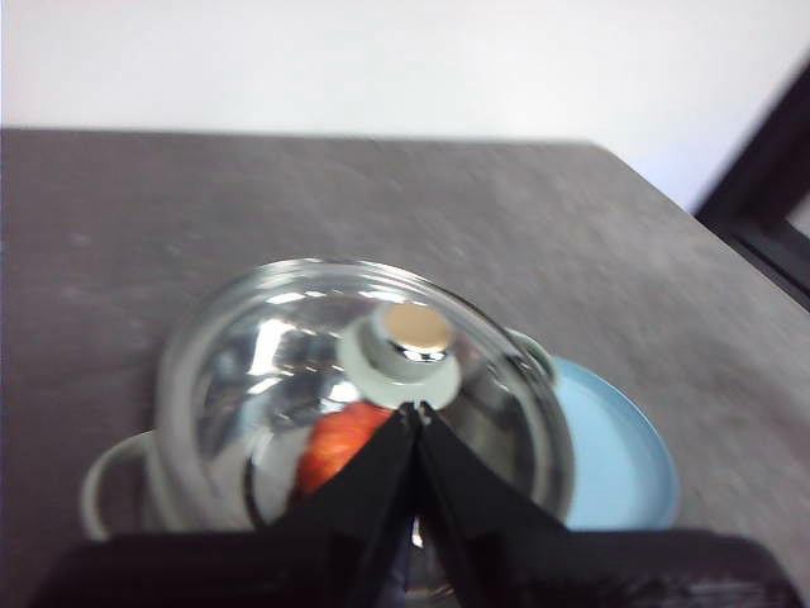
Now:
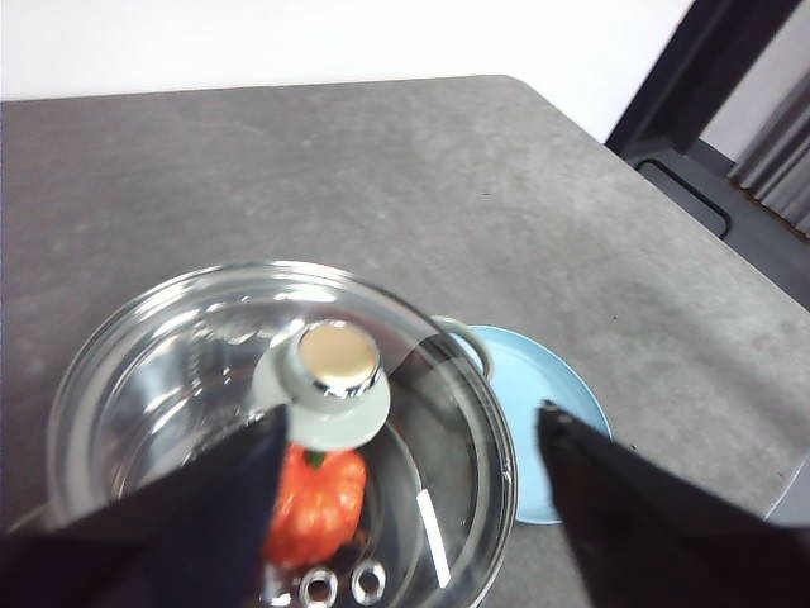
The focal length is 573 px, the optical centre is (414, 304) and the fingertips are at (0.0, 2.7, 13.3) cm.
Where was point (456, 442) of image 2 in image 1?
[511, 439]
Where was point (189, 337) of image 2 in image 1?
[286, 319]
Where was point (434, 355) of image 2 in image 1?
[498, 358]
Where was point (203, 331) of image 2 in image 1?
[298, 316]
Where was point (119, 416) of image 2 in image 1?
[219, 375]
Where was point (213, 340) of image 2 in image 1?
[304, 328]
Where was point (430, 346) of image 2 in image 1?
[496, 351]
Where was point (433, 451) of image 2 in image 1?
[488, 448]
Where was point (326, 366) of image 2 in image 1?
[405, 336]
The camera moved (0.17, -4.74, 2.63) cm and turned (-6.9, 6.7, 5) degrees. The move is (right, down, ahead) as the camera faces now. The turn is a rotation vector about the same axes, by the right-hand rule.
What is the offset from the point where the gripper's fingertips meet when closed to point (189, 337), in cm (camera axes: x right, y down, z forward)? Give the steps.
Match in image 1: (286, 319)
Lens distortion: small
Without the rotation = (286, 319) rotated by (6.9, -6.7, -5) degrees = (212, 264)
Shift in y = 264 − 337 = -73 px
Pixels from centre = 264 − 304 = -40 px
Depth = (focal length × move down − pixels from centre × move ahead) ÷ shift = (573 × (-4.74) − (-40) × 2.63) ÷ (-73) = (-2716.02 − (-105.2)) ÷ (-73) = -2610.82 ÷ (-73) = 35.8 cm
Right of the camera = (x − centre x) × depth ÷ focal length = (189 − 414) × 35.8 ÷ 573 = -14.1 cm
Down from the camera = (y − centre y) × depth ÷ focal length = (337 − 304) × 35.8 ÷ 573 = 2.1 cm
From the fingertips = (right, down, depth) − fingertips = (-14.1, 2.1, 35.8) − (0.0, 2.7, 13.3) = (-14.1, -0.6, 22.5) cm
Between the fingers? no
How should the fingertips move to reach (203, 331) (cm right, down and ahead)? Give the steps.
Match in image 1: (298, 316)
Lens distortion: small
Without the rotation = (298, 316) rotated by (6.9, -6.7, -5) degrees = (224, 260)
Shift in y = 260 − 331 = -71 px
Pixels from centre = 260 − 304 = -44 px
Depth = (focal length × move down − pixels from centre × move ahead) ÷ shift = (573 × (-4.74) − (-44) × 2.63) ÷ (-71) = (-2716.02 − (-115.72)) ÷ (-71) = -2600.3 ÷ (-71) = 36.6 cm
Right of the camera = (x − centre x) × depth ÷ focal length = (203 − 414) × 36.6 ÷ 573 = -13.5 cm
Down from the camera = (y − centre y) × depth ÷ focal length = (331 − 304) × 36.6 ÷ 573 = 1.7 cm
From the fingertips = (right, down, depth) − fingertips = (-13.5, 1.7, 36.6) − (0.0, 2.7, 13.3) = (-13.5, -1.0, 23.3) cm
Between the fingers? no
